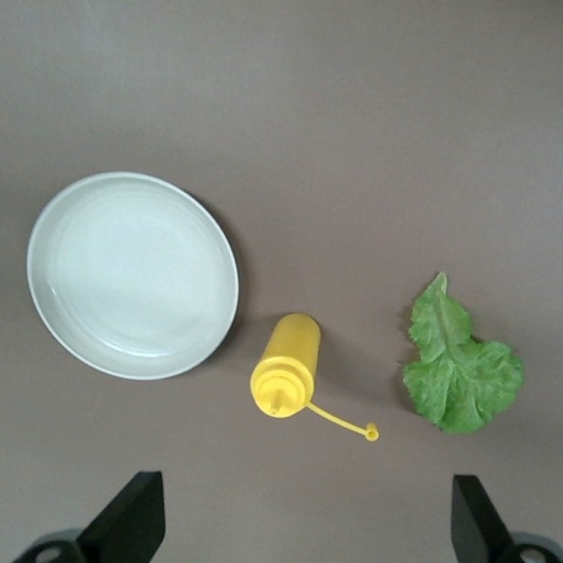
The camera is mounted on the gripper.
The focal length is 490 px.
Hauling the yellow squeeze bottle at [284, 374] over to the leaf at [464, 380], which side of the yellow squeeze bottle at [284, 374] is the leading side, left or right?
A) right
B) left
A

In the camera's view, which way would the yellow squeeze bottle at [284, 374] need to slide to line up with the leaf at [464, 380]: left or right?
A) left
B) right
B

